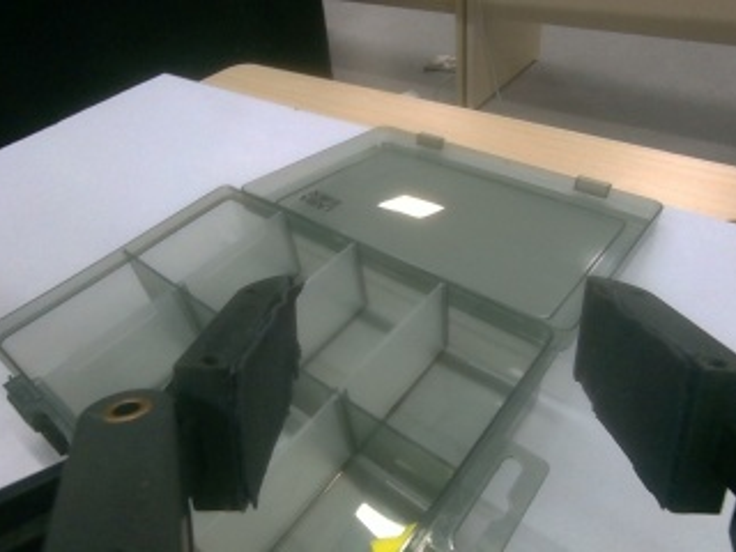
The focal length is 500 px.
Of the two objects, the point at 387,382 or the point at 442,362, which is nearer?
the point at 387,382

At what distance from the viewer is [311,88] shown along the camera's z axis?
0.523 m

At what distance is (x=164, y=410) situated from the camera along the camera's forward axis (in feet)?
0.223

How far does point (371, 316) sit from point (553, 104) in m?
1.819

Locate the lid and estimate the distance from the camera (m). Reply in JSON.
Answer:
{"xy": [458, 224], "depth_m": 0.291}

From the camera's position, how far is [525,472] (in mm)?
149

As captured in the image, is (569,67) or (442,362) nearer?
(442,362)

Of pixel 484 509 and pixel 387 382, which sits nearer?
pixel 484 509

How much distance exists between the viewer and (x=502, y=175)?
0.322m

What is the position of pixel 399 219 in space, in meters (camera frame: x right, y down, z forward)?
(0.019, -0.034, 0.298)

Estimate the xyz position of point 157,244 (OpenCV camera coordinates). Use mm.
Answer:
(-106, -16, 258)

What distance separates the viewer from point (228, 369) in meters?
0.069

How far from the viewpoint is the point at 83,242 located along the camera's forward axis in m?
0.332

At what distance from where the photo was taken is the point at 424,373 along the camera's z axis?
0.219 meters

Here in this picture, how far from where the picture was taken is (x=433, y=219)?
11.63 inches

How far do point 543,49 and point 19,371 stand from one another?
242.0 cm

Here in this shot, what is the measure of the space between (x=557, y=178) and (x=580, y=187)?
0.056 ft

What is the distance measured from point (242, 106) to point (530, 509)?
40.4 cm

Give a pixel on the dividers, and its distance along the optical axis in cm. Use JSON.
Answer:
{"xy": [387, 346], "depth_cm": 18.4}
